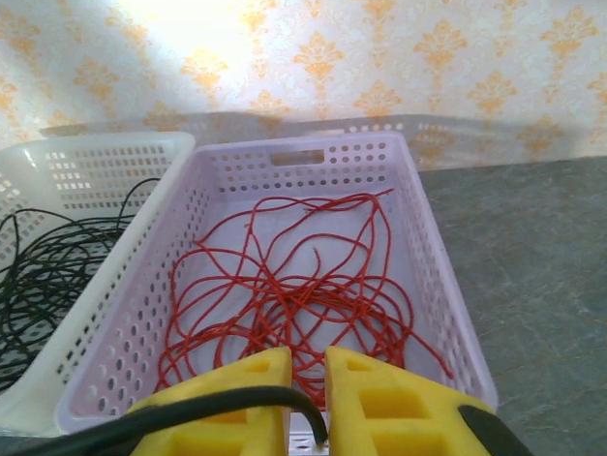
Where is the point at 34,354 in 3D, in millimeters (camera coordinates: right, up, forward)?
(-238, -112, 336)

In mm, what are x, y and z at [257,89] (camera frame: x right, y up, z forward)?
(-59, 176, 478)

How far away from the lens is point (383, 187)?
0.481 m

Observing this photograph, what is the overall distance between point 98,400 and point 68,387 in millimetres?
24

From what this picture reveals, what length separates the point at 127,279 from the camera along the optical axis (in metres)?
0.299

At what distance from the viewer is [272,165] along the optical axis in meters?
0.473

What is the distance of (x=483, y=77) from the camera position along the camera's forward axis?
453 mm

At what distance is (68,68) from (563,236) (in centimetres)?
61.6

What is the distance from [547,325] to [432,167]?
271 mm

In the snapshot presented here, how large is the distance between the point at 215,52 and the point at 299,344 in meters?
0.351

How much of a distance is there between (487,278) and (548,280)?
0.055 meters

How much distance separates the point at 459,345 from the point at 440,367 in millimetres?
53

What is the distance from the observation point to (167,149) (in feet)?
1.502

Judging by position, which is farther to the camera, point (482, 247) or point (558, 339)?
point (482, 247)

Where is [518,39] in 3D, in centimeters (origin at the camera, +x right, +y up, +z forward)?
(24.6, 21.6, 42.3)

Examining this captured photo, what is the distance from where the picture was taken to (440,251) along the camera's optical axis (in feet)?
0.948

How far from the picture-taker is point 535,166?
50.2 centimetres

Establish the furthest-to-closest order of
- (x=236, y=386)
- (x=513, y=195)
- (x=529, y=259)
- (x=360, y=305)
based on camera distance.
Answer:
(x=513, y=195) → (x=529, y=259) → (x=360, y=305) → (x=236, y=386)

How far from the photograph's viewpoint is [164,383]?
313 mm

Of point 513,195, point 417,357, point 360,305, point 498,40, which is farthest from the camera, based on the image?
point 513,195

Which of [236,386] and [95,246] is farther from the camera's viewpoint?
[95,246]

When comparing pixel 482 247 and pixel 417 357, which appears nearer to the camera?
pixel 417 357

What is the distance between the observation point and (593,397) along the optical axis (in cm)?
27.1
